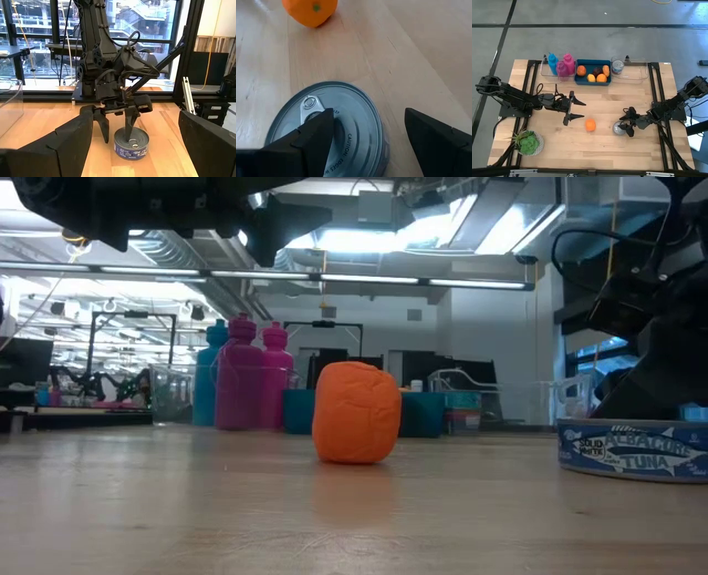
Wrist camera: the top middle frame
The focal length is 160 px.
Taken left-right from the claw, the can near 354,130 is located 0.012 m to the left.
